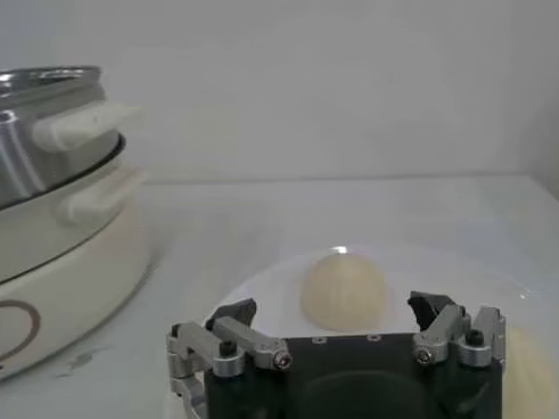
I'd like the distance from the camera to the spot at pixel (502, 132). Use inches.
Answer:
22.7 inches.
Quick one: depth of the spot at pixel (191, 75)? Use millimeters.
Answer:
612 millimeters.
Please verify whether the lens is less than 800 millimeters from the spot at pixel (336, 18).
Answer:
Yes.
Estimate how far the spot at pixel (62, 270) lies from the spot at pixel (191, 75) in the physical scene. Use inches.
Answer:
15.0 inches.
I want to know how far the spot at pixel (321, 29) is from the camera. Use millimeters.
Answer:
548 millimeters.
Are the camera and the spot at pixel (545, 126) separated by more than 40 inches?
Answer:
No.
